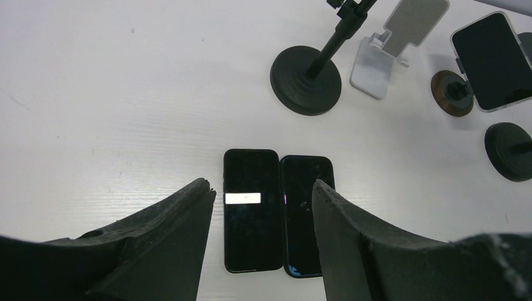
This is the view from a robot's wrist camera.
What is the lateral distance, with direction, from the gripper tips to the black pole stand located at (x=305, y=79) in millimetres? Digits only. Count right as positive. +54
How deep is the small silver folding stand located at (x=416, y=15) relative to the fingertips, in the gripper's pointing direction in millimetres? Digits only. 315
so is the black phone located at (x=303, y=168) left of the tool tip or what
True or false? False.
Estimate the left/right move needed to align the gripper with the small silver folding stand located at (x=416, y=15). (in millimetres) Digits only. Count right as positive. +210
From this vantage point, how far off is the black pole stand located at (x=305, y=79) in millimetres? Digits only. 394
